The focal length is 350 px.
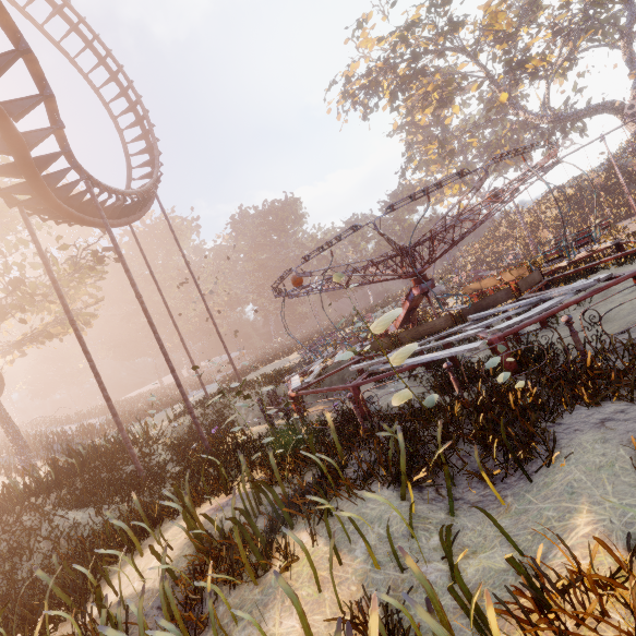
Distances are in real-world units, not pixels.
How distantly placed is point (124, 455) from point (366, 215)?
75001 millimetres

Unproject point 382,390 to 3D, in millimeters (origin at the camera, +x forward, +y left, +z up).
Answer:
(9694, -1764, -2012)

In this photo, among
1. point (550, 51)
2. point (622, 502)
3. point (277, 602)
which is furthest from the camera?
point (550, 51)

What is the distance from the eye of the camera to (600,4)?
27.7 metres

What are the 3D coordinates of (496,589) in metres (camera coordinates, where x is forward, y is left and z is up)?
(2.92, -1.50, -2.28)

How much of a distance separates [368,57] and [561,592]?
128 feet

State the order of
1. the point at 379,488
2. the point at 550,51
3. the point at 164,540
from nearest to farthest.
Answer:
the point at 379,488 < the point at 164,540 < the point at 550,51

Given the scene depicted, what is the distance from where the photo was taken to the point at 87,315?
24.3m

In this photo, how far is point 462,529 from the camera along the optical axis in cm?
398

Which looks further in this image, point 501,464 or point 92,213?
point 92,213

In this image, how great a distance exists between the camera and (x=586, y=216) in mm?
29814

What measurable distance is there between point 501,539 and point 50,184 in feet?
40.5

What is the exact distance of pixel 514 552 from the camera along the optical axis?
326cm

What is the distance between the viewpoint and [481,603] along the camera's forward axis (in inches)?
113

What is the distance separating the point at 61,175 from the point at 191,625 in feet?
35.8

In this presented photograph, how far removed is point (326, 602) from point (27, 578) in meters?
7.72

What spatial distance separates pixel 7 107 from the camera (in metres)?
7.01

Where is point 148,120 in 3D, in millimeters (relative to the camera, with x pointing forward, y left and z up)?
(19997, 9730, 11281)

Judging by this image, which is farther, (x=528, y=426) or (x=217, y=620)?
(x=528, y=426)

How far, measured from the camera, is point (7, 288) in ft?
61.0

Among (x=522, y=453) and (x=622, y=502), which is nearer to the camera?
(x=622, y=502)

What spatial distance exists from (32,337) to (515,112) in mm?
46078

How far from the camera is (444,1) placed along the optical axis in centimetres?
2737
